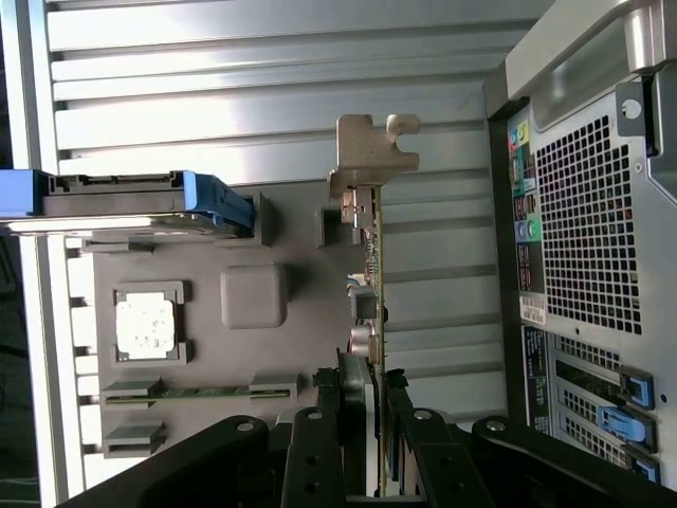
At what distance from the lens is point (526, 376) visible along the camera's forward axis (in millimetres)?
323

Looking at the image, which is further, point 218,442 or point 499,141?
point 499,141

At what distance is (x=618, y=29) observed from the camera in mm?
193

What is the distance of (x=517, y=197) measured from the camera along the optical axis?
0.31 m

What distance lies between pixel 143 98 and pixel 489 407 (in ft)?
1.24

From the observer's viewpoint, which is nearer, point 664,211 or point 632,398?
point 664,211

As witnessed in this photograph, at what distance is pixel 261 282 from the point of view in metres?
0.19

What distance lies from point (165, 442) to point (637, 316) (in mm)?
334

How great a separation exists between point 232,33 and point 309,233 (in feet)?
0.57

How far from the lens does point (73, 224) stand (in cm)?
18.6

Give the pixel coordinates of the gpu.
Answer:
(370, 255)

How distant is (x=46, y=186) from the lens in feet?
0.60

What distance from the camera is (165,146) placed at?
337 mm

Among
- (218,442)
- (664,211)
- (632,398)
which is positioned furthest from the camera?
(632,398)

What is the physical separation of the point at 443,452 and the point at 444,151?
0.29 m

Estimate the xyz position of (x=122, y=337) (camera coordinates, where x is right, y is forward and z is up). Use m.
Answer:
(-0.163, 0.314, -0.059)

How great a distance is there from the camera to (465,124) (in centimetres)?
33.5

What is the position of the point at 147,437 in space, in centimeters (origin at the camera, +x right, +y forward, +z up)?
(-14.1, 30.7, -13.3)
